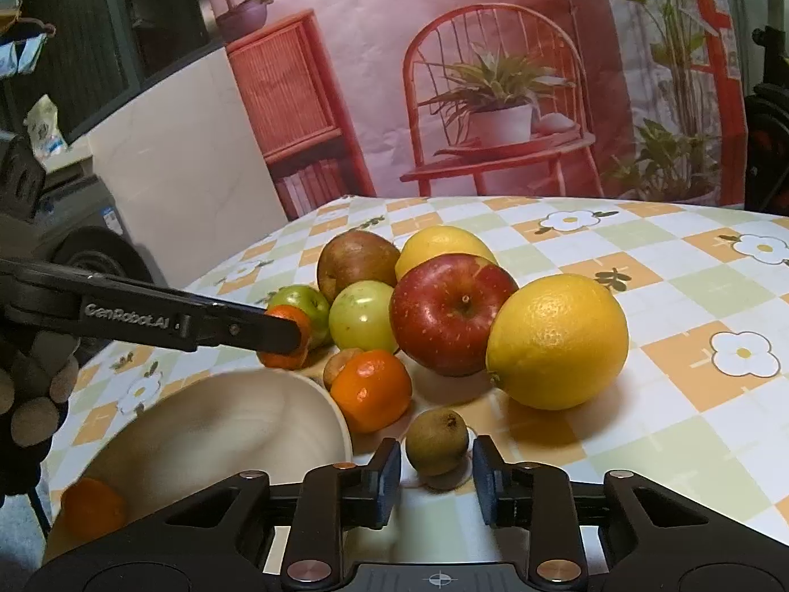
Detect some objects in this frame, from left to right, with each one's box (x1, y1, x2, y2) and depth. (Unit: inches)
1. beige bowl: [44, 369, 352, 562]; 8.3 in
2. green apple: [267, 285, 331, 348]; 10.6 in
3. green apple: [329, 280, 398, 353]; 9.2 in
4. orange tangerine: [330, 349, 412, 433]; 7.4 in
5. red apple: [390, 253, 518, 376]; 7.7 in
6. yellow lemon: [395, 226, 498, 280]; 10.0 in
7. yellow lemon: [486, 274, 629, 410]; 6.1 in

